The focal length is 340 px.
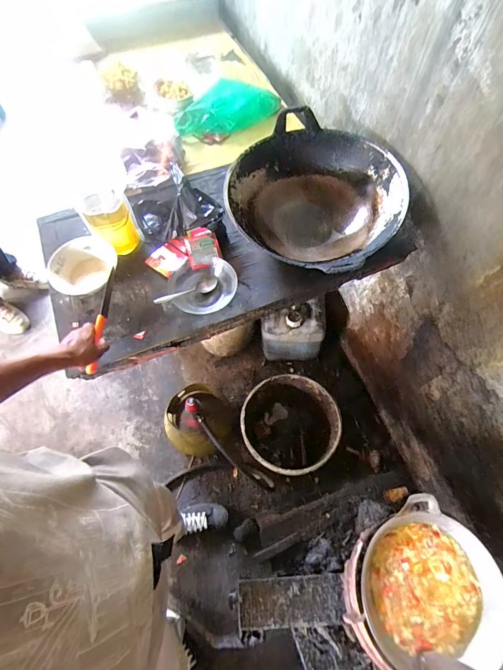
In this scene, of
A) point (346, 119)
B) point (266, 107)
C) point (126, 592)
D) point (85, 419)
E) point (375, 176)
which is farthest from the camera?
point (85, 419)

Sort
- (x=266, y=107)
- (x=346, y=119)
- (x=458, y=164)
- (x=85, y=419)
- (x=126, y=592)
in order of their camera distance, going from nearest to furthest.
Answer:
(x=126, y=592)
(x=458, y=164)
(x=346, y=119)
(x=266, y=107)
(x=85, y=419)

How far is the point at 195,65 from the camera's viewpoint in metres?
1.416

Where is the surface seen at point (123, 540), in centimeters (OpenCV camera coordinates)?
(-14.2, 22.7, 37.7)

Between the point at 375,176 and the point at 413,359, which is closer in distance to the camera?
the point at 375,176

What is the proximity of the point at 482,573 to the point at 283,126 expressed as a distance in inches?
44.16

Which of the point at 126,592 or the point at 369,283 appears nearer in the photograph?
the point at 126,592

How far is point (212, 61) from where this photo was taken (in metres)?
1.390

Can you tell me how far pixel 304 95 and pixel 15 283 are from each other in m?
1.391

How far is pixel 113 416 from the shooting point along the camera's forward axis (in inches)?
55.06

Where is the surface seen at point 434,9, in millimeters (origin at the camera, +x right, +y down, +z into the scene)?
(358, -635, 664)

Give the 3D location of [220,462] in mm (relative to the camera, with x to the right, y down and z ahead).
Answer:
(-122, 501, 1332)

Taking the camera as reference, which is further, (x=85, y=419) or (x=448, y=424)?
(x=85, y=419)

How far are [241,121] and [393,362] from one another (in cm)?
98.9

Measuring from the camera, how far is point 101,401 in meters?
1.423

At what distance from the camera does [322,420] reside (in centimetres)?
132.8

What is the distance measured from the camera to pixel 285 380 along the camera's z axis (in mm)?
1157

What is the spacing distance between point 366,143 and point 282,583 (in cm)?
105.8

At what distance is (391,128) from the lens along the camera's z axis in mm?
852

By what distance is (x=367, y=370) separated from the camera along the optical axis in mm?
1383

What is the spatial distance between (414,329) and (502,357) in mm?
279

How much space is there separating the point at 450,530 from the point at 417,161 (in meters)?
0.822

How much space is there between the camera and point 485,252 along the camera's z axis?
2.348ft
